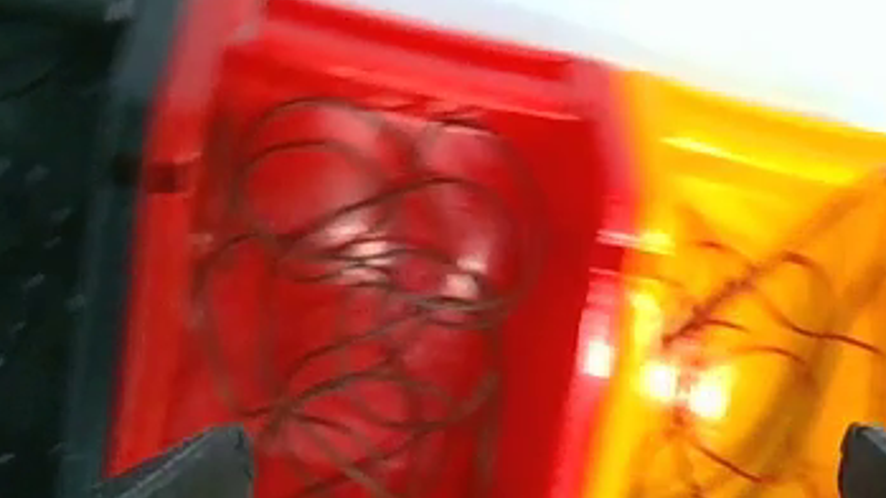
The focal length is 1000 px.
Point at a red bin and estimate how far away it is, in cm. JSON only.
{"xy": [387, 214], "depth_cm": 30.4}
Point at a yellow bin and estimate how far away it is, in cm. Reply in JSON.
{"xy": [816, 275], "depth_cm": 35.2}
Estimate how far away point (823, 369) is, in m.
0.354
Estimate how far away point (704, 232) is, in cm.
34.2
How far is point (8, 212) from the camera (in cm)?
25.8
